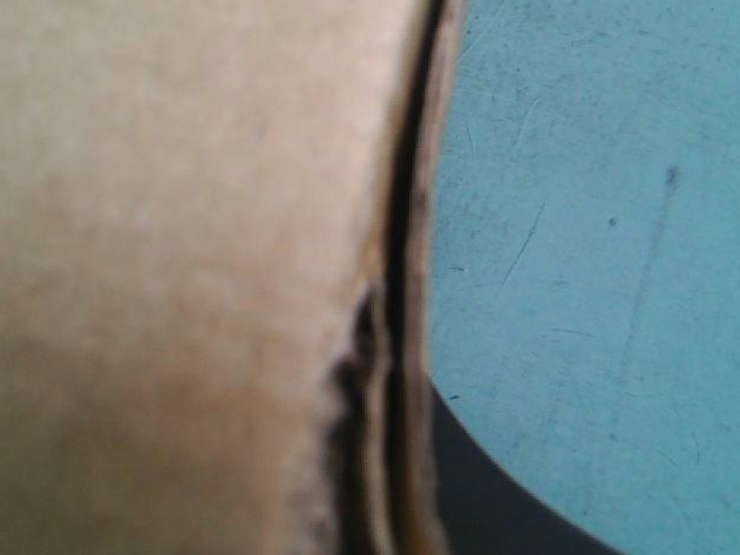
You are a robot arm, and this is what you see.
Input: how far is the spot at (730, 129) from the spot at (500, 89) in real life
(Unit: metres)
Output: That's roughly 0.110 m.
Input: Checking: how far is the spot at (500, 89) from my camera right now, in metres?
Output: Somewhere near 0.279 m.
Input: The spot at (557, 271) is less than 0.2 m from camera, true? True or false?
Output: false
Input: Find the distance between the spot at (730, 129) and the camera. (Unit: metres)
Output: 0.276 m, roughly.
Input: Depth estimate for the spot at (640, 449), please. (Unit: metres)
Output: The depth is 0.247 m.
